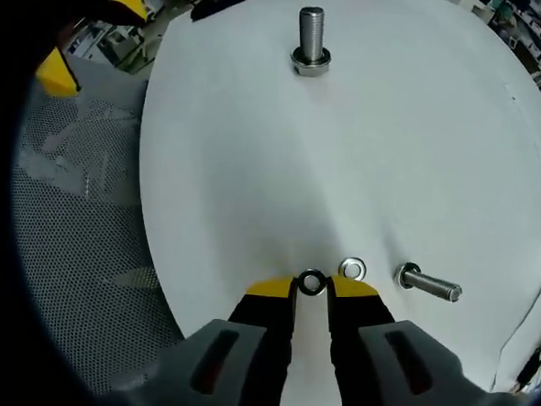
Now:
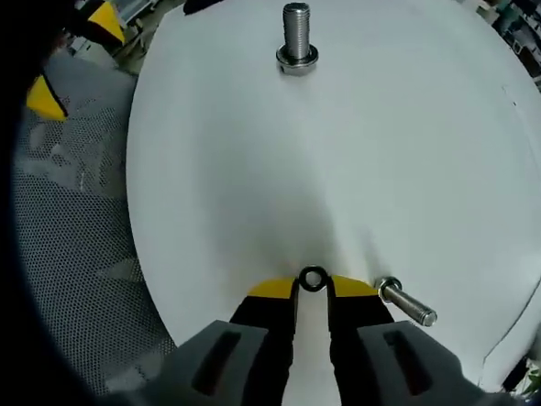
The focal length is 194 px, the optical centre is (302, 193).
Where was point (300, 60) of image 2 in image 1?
[313, 62]
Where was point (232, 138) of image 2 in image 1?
[251, 135]
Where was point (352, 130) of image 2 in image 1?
[365, 126]
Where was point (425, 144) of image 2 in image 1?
[433, 138]
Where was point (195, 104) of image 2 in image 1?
[212, 104]
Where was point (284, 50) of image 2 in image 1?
[299, 52]
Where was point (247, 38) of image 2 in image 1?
[258, 42]
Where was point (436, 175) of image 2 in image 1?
[445, 166]
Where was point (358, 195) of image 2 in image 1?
[375, 185]
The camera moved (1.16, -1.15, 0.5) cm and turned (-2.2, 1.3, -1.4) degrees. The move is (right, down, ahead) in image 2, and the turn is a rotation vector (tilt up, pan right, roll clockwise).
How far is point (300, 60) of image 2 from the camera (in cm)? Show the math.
Match in image 1: (313, 62)
Lens distortion: too large to triangulate
Depth by eye: about 13.6 cm
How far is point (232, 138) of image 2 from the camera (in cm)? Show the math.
Match in image 1: (251, 135)
Lens distortion: too large to triangulate
Depth by eye: about 14.2 cm
